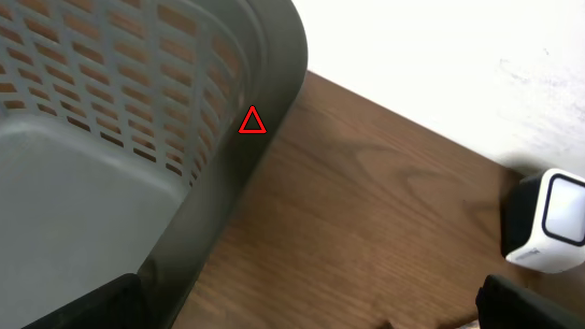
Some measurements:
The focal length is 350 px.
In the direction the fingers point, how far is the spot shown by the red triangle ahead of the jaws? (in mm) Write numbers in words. Sixty-seven millimetres
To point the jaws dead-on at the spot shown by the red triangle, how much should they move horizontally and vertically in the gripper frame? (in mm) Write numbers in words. Left: twenty-two millimetres, up: twenty-nine millimetres
